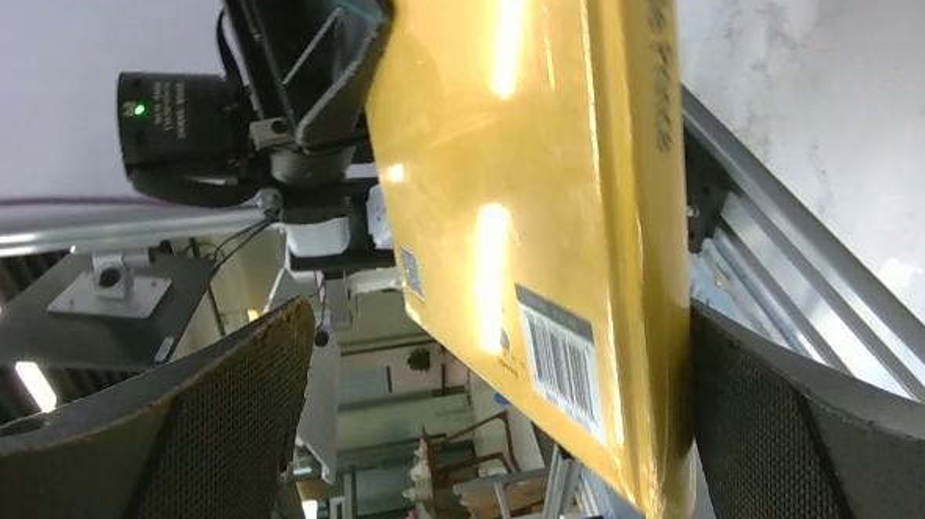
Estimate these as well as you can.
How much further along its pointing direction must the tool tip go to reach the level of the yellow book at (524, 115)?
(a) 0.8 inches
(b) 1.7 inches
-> a
